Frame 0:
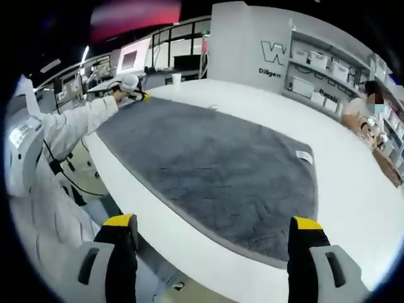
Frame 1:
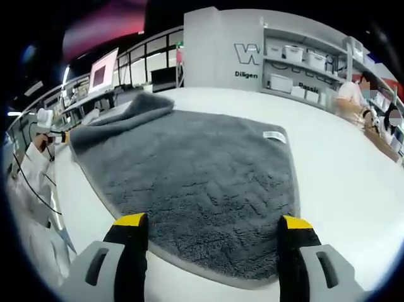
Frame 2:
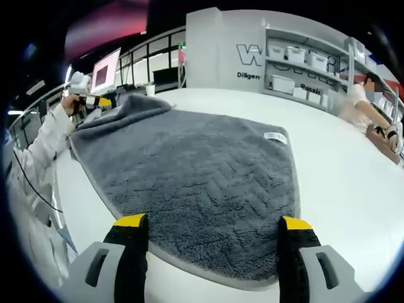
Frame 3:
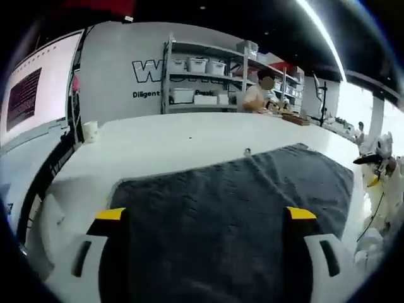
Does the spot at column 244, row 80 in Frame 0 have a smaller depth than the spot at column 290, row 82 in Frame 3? yep
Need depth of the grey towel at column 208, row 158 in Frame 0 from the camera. about 25.3 cm
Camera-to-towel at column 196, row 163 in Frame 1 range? about 18.5 cm
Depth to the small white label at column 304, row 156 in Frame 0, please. about 27.5 cm
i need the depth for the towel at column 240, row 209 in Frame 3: about 20.1 cm
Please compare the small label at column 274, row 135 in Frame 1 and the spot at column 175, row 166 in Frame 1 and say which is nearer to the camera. the spot at column 175, row 166 in Frame 1
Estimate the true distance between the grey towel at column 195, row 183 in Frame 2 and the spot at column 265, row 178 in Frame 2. about 8.7 cm
